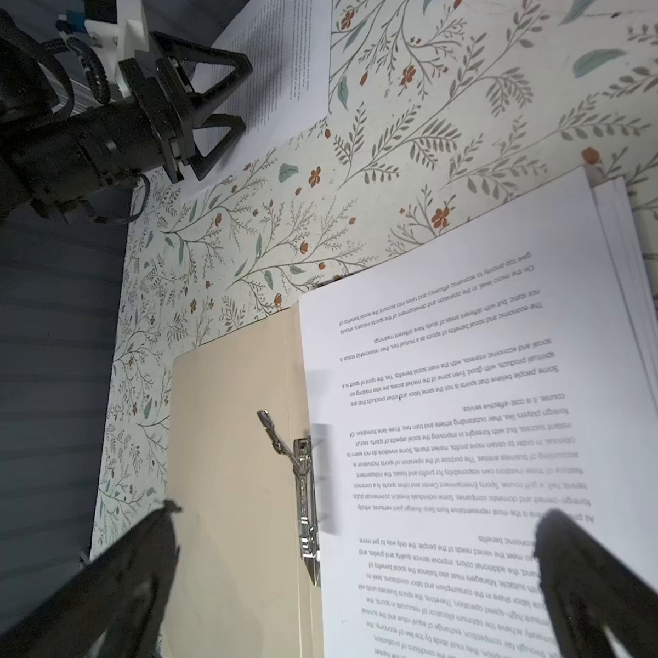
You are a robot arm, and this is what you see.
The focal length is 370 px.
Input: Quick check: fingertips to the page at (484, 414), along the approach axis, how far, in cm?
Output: Something like 9.9 centimeters.
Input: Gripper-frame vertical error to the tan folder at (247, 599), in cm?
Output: The up/down offset of the tan folder at (247, 599) from the tool axis, in the gripper's frame, is 26.1 centimeters down.
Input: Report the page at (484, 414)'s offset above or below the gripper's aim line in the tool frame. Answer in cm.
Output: The gripper's vertical error to the page at (484, 414), expressed in its own frame, is 4.8 centimeters down.
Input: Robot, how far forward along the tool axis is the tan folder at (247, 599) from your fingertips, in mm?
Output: Still 125 millimeters.
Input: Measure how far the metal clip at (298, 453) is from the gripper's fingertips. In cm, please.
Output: 19.0 centimeters in a straight line.
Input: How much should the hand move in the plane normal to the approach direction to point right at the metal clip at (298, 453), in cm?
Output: It's 4.3 centimeters to the left and 11.9 centimeters down.
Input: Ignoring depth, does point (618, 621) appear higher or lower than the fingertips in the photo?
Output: Point (618, 621) is lower in the photo.
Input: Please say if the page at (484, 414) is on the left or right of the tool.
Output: Confirmed: right.
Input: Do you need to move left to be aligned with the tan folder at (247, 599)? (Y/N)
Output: Y
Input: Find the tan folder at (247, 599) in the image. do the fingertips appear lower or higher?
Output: In the image, the fingertips appear higher than the tan folder at (247, 599).
